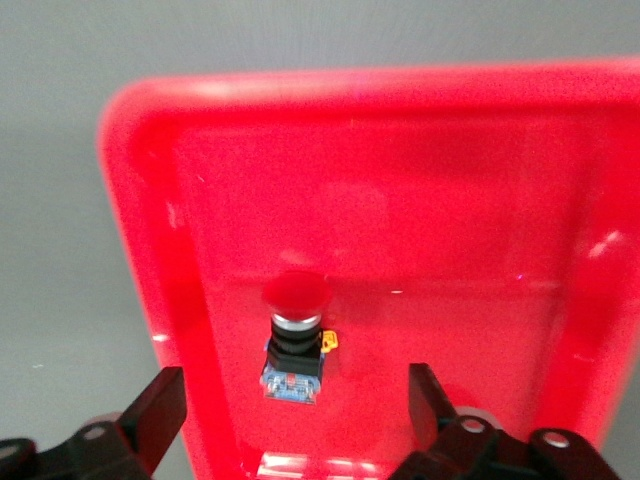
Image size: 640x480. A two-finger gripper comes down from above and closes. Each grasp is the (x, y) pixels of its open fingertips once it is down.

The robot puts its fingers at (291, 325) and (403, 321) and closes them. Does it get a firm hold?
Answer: No

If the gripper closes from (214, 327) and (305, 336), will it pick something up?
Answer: No

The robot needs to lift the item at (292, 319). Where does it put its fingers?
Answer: [[251, 336], [348, 338]]

